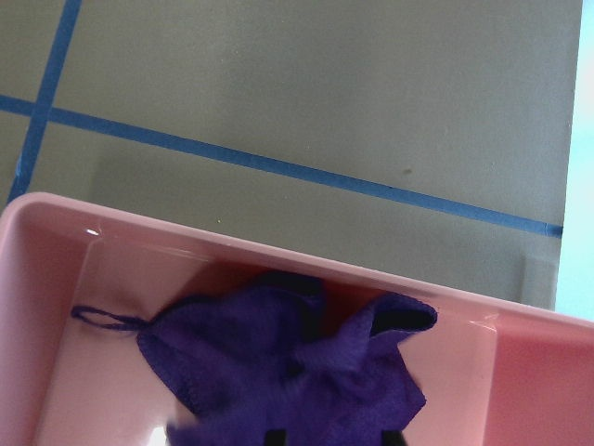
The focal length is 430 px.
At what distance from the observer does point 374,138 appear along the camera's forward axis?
1.084ft

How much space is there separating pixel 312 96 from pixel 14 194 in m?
0.213

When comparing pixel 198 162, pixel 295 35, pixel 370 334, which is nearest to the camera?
pixel 370 334

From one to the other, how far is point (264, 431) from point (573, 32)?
0.416 meters

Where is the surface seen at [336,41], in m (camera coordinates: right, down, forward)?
(0.030, -0.139, 0.332)

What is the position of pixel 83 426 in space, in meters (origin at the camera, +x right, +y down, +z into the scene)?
(-0.133, 0.128, 0.267)

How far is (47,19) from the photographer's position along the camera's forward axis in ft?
0.950

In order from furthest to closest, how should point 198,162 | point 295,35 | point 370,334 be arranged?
point 295,35 → point 198,162 → point 370,334

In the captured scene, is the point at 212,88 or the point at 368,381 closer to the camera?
the point at 368,381

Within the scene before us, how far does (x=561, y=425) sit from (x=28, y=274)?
319 mm

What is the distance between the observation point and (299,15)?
1.075 feet

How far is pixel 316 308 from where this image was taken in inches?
11.36

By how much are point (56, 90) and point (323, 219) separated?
7.96 inches

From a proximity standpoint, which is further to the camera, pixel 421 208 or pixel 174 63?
pixel 421 208

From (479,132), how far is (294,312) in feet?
0.693

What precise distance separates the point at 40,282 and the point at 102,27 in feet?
0.601

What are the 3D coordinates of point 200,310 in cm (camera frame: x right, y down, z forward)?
(-6.3, 5.7, 27.7)

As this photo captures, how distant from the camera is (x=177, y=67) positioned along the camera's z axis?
305 mm

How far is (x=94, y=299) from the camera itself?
0.275 m

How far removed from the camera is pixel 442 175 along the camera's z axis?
0.339 meters

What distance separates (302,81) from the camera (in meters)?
0.323

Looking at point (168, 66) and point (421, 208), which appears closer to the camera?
point (168, 66)

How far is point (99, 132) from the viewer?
0.950ft
